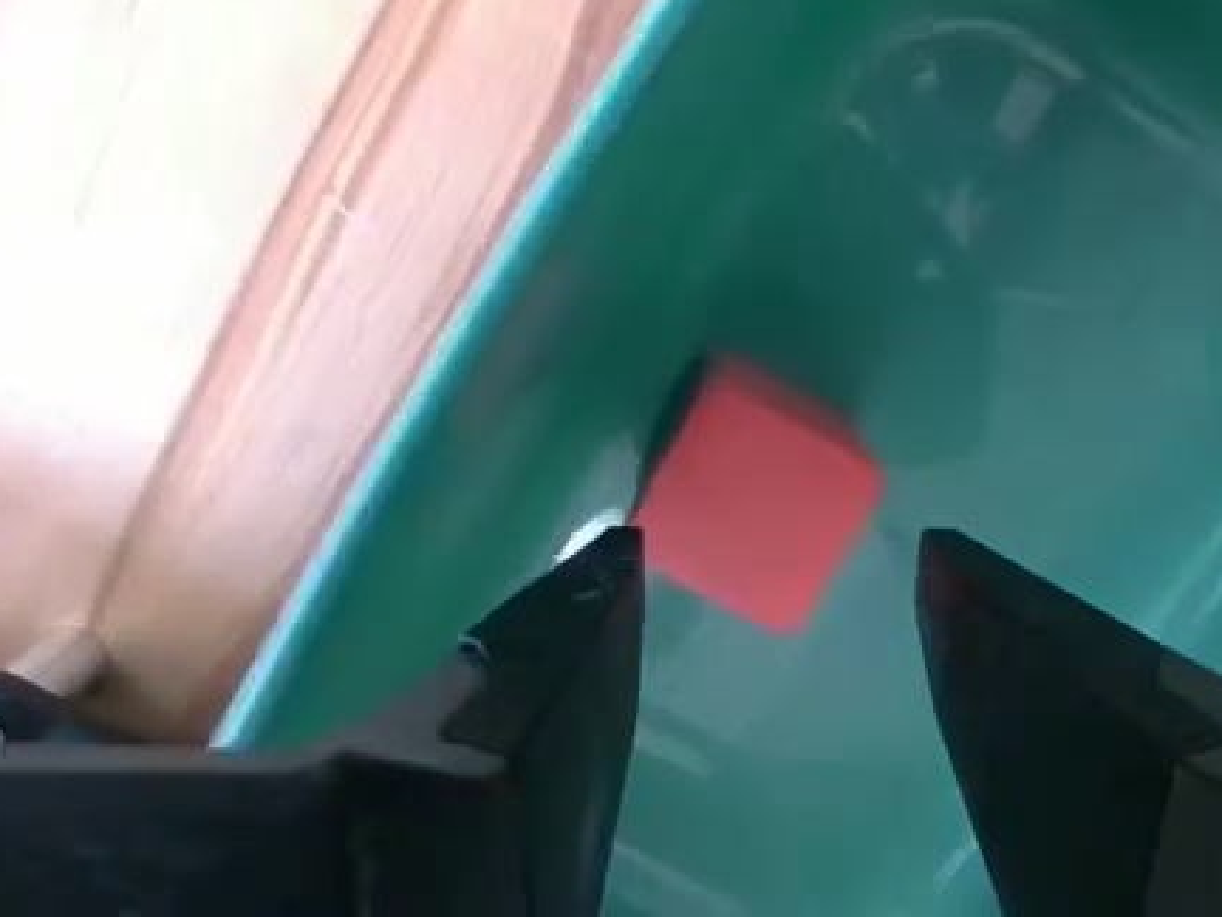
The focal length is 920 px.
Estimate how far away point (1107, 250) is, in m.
0.15
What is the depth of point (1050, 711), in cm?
7.4
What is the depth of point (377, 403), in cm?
16.2
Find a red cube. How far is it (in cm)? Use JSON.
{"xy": [767, 482], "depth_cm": 13.2}
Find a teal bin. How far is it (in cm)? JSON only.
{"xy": [1113, 176], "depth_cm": 15.2}
